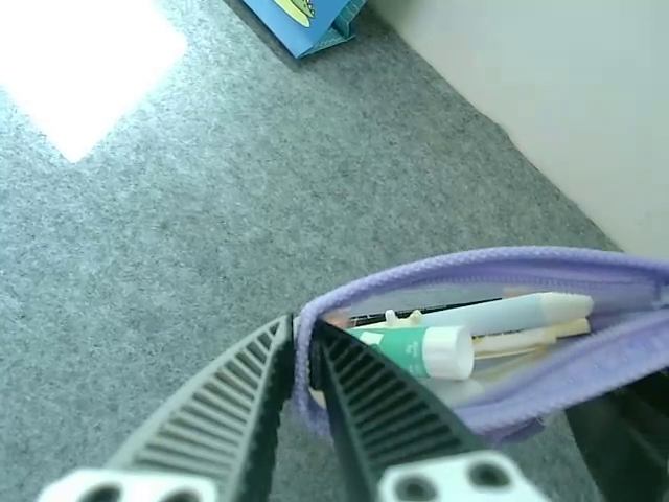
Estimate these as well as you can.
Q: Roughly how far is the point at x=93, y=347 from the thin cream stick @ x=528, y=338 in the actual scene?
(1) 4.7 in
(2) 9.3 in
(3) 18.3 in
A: 2
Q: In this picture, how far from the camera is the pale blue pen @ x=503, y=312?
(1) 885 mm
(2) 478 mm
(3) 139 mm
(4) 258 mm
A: 3
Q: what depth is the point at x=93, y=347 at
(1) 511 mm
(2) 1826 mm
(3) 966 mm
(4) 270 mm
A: 4
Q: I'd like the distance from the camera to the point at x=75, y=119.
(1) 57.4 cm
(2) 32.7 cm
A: 2
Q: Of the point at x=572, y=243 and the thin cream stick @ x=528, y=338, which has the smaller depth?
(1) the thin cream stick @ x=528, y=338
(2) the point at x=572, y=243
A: 1
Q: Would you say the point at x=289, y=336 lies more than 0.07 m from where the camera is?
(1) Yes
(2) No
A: 1
